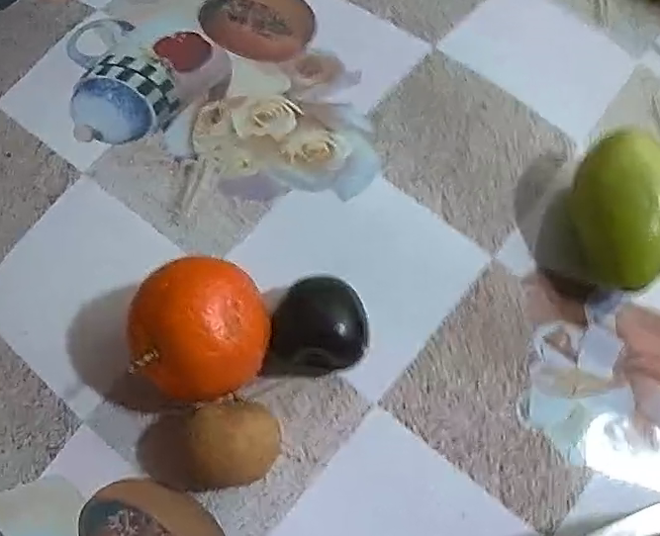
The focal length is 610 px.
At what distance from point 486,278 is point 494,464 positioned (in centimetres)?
5.9

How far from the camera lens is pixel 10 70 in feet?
0.769

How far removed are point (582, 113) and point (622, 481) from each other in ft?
0.448

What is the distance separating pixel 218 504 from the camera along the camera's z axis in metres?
0.164

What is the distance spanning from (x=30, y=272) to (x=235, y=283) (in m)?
0.089

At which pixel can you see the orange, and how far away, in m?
(198, 327), 0.149 m

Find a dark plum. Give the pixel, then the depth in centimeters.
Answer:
(322, 324), 16.3 centimeters

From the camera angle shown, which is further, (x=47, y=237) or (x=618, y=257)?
(x=47, y=237)

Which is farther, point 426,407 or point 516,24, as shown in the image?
point 516,24

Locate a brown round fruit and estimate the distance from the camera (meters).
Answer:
[226, 443], 0.150 meters

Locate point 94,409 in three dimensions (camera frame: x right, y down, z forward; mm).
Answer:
(-74, 42, 175)

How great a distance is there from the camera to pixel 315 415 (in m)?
0.174

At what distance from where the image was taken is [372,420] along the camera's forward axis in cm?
17.4

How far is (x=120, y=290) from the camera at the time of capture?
191mm

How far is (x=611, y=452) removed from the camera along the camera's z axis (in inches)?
6.62

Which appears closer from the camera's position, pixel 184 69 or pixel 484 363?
pixel 484 363

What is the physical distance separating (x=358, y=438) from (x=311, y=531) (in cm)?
3.1

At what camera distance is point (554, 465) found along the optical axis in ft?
0.549

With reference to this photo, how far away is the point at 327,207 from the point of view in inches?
7.92

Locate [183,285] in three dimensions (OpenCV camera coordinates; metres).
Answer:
(-0.037, 0.004, 0.152)
